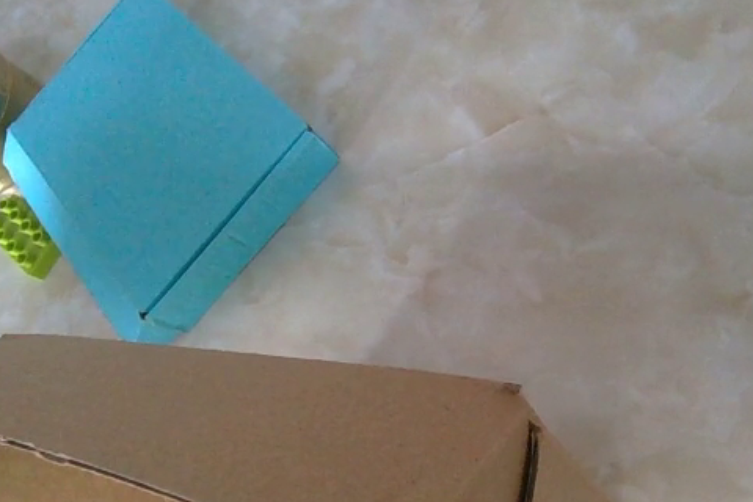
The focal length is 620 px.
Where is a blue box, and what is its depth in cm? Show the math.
Location: (157, 221)
Edges: (69, 260), (241, 67)
Span in the image = sqrt((241 - 69)^2 + (260 - 67)^2) = 259 px
True span: about 14.8 cm
Depth = focal length * true span / span in the image = 620 * 14.8 / 259 = 35.4 cm
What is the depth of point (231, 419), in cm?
10.8
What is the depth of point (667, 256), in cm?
26.0
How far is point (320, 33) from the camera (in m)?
0.36
